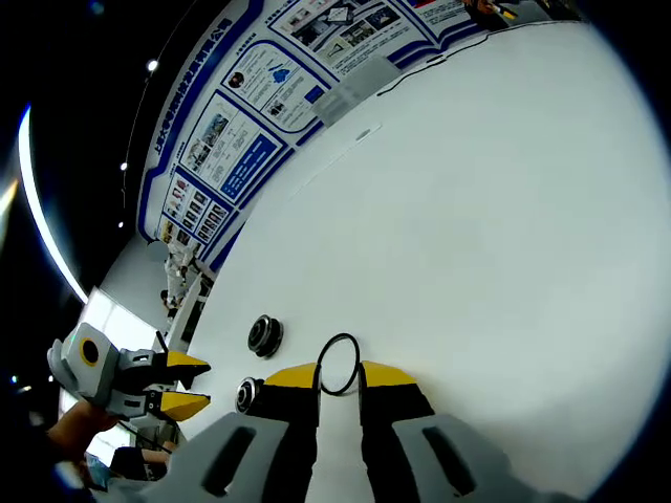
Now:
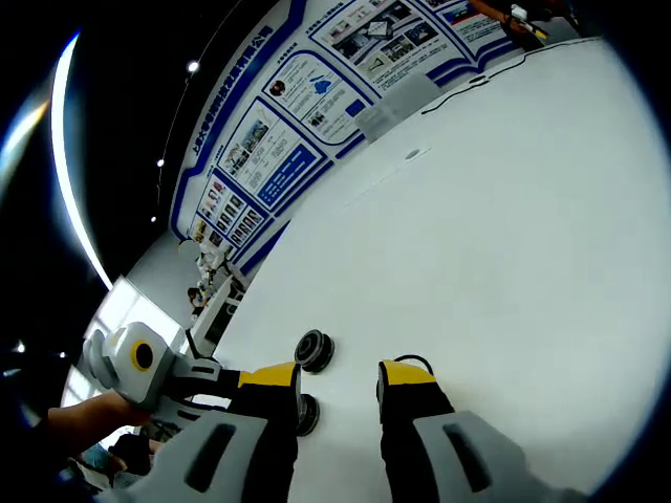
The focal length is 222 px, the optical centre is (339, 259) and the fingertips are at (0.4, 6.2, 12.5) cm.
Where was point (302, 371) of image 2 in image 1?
[255, 357]
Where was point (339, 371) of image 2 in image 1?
[289, 353]
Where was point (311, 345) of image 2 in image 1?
[261, 330]
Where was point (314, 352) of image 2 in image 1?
[263, 336]
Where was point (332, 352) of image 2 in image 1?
[282, 335]
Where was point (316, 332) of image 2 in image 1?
[264, 317]
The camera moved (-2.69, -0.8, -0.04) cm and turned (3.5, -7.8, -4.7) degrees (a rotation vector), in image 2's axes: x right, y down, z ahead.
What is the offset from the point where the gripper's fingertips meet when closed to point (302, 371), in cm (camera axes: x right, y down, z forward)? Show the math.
Same point in image 1: (255, 357)
Lens distortion: too large to triangulate
Depth ≈ 21.8 cm
Right of the camera ≈ -4.1 cm
Down from the camera ≈ 12.2 cm
Offset = (right, down, depth) - fingertips = (-4.1, 12.2, 21.8) - (0.4, 6.2, 12.5) = (-4.5, 6.0, 9.3) cm
If I closed now, would that point be between the fingertips? no
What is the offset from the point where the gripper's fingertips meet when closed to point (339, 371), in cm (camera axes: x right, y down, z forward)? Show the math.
Same point in image 1: (289, 353)
Lens distortion: too large to triangulate
Depth ≈ 18.1 cm
Right of the camera ≈ -0.1 cm
Down from the camera ≈ 10.0 cm
Offset = (right, down, depth) - fingertips = (-0.1, 10.0, 18.1) - (0.4, 6.2, 12.5) = (-0.5, 3.8, 5.6) cm
If I closed now, would that point be between the fingertips? no
